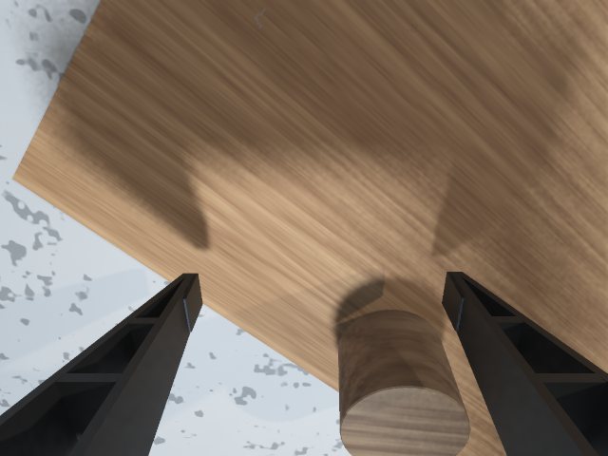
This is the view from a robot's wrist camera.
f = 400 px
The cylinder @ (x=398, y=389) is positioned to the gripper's right.
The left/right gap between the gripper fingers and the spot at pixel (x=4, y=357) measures 147 mm to the left.
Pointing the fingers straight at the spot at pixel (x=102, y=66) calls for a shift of 70 mm to the left and 68 mm up.
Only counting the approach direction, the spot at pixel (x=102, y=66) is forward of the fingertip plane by 23 mm.
